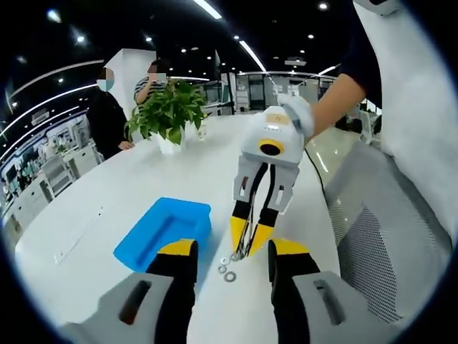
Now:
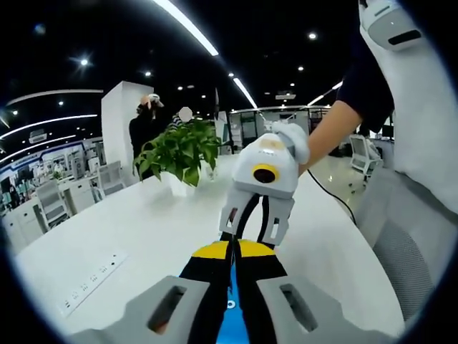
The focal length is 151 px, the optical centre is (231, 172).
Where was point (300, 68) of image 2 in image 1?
[311, 36]
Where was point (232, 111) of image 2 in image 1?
[239, 73]
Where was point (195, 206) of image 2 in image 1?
[177, 163]
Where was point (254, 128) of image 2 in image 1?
[262, 91]
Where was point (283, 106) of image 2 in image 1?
[292, 72]
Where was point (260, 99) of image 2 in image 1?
[268, 62]
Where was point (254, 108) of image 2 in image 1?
[262, 71]
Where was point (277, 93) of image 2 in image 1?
[286, 58]
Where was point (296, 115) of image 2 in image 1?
[306, 82]
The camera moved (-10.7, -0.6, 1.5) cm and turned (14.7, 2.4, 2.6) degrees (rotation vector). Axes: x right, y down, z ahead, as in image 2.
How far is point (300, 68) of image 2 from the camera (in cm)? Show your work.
In image 1: (311, 36)
Lens distortion: too large to triangulate
Estimated depth ≈ 316.7 cm
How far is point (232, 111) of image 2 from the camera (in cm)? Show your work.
In image 1: (239, 73)
Lens distortion: too large to triangulate
Estimated depth ≈ 545.7 cm
